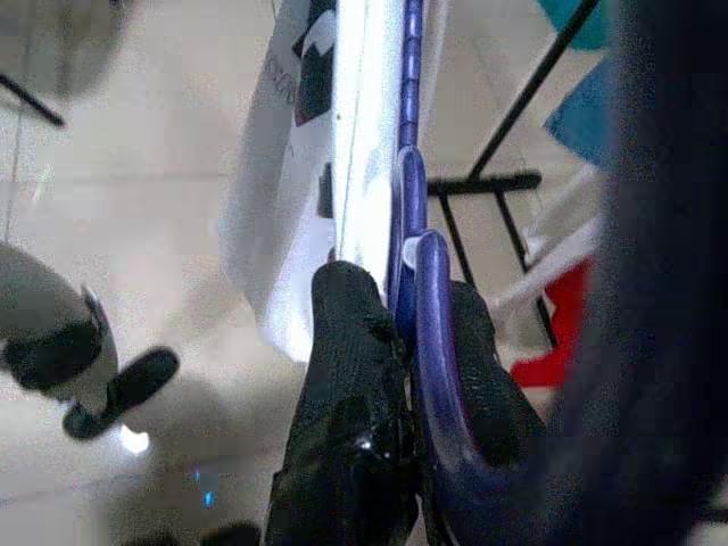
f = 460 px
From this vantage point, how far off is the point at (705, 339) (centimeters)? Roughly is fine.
Around 5 cm
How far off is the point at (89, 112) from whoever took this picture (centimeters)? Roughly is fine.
Around 94 cm
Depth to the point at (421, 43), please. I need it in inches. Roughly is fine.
Around 5 in
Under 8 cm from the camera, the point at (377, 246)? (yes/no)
No
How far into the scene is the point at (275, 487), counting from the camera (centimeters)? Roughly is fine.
Around 6 cm
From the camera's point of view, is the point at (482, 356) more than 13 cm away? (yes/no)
No
